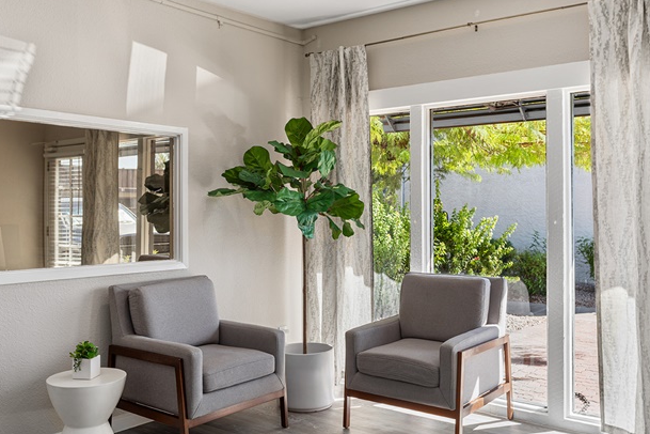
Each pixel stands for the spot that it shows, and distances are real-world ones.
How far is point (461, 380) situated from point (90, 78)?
276cm

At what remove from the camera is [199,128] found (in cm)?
453

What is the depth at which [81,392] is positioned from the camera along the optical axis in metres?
3.23

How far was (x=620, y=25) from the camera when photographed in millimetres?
3629

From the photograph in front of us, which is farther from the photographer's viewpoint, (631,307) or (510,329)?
(510,329)

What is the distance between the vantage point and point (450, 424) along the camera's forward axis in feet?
13.3

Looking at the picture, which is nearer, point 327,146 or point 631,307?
point 631,307

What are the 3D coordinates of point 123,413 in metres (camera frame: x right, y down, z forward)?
(-1.26, 1.22, 4.08)

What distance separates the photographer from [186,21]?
4458 millimetres

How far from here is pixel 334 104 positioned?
4.93 metres

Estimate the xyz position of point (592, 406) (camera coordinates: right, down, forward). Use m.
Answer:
(1.63, 1.15, 3.94)

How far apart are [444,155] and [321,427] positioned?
2.00 m

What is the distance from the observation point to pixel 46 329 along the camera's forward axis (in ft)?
12.1

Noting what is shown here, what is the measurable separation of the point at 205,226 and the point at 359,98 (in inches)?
57.3

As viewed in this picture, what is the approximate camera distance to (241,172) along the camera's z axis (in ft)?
14.3

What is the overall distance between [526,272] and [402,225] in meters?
0.98

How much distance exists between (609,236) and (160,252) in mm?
2782

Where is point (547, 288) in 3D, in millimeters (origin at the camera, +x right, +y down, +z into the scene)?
(1394, 446, 4058)

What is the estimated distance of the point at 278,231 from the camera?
16.8 feet

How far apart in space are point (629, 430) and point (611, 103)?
1.84 metres

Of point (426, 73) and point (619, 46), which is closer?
point (619, 46)
